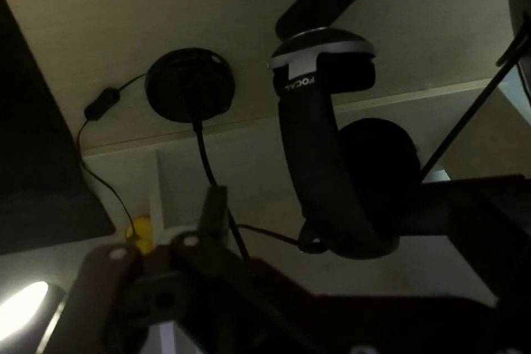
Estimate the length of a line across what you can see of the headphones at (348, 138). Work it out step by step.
Physical span ≈ 19.9 cm
Endpoints: (329, 28), (369, 258)
Span in pixels = √((369 − 329)² + (258 − 28)²) = 233 px
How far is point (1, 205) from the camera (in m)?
0.659
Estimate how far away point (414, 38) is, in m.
0.587
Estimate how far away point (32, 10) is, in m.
0.431
